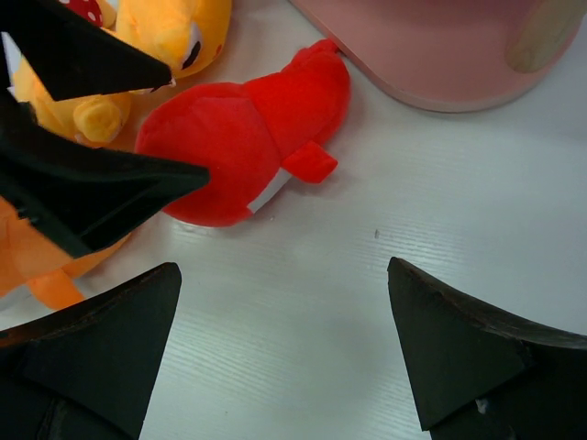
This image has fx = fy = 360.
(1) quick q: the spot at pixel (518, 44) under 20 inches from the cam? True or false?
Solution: True.
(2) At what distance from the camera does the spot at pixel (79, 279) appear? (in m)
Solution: About 0.354 metres.
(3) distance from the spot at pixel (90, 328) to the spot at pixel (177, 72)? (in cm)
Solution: About 27.0 centimetres.
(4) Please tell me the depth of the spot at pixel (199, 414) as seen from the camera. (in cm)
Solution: About 30.7 centimetres.
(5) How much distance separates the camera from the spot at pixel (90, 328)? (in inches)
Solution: About 3.4 inches.
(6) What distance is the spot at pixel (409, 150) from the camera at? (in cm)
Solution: About 30.6 centimetres.
